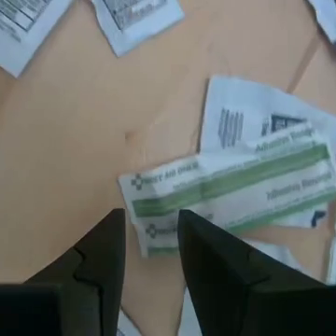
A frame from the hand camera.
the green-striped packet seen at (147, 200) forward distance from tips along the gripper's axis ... 1.1 cm
